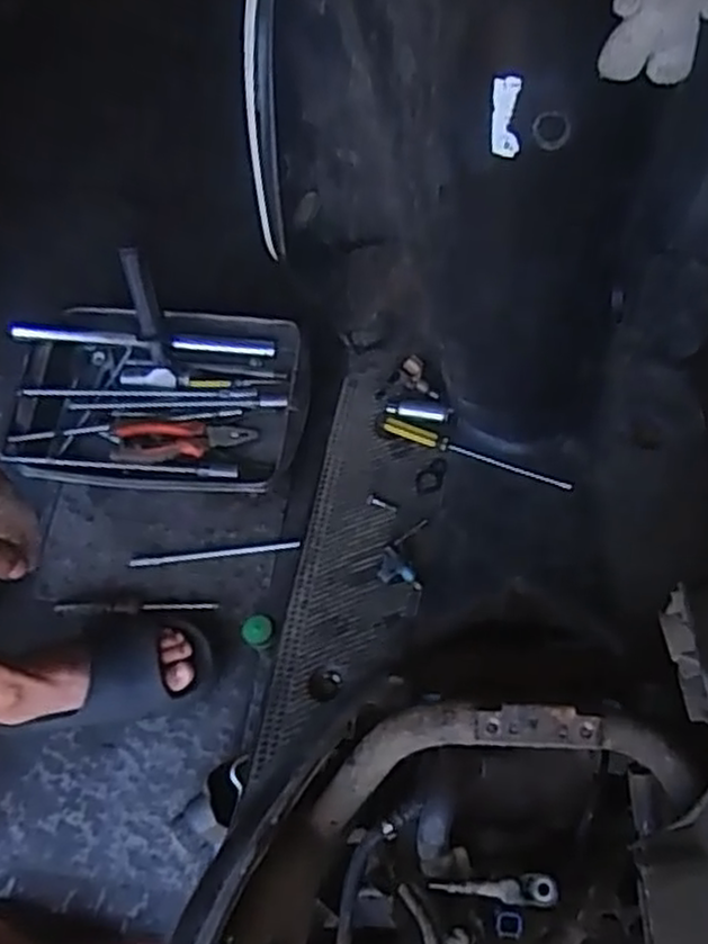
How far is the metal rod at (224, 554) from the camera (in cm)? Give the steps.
Opposite edges: (129, 565), (299, 545)
Actual size ≈ 21.5 cm
Apparent size = sqrt((299 - 129)^2 + (565 - 545)^2) = 171 px
Focal length ≈ 800 px
Distance from the camera = focal length * actual size / apparent size = 800 * 21.5 / 171 = 100.6 cm
